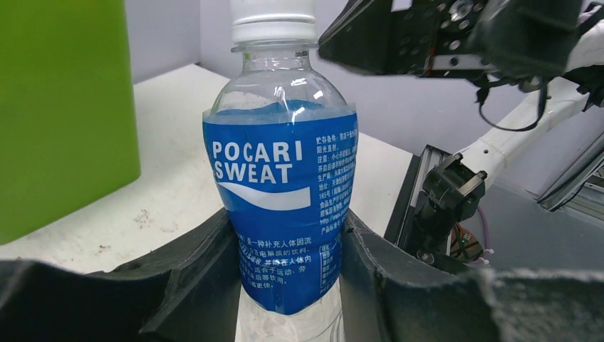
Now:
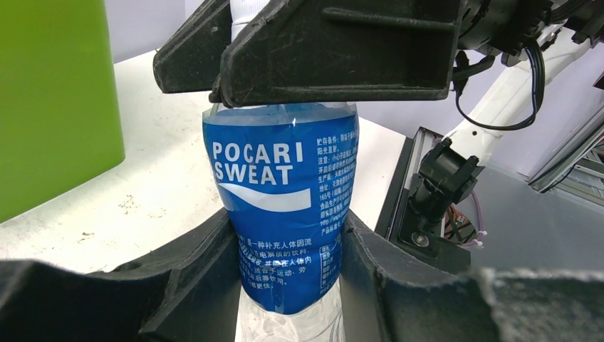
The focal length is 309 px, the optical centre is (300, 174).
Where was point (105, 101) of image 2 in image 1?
[124, 122]
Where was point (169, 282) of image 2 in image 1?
on the gripper
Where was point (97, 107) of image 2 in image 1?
[117, 127]
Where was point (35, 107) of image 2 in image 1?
[63, 129]
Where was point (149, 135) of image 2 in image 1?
[163, 153]
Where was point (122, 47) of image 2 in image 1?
[142, 70]
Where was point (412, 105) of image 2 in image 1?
[419, 123]
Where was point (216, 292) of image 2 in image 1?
on the gripper
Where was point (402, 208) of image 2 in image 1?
[407, 225]
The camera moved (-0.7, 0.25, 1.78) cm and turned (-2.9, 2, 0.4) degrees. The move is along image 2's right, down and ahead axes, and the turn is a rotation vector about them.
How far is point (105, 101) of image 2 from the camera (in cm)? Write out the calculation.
Match in image 1: (124, 122)
Lens distortion: small
Corrected for the turn = (124, 122) rotated by (2.9, -2, -0.4) degrees = (107, 106)
Disparity in y = 106 − 101 = 5 px, too small to triangulate
Estimated depth ≈ 42.5 cm
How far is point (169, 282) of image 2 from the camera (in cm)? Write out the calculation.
Match in image 1: it moves with the camera, so can't triangulate
Estimated depth ≈ 6.4 cm
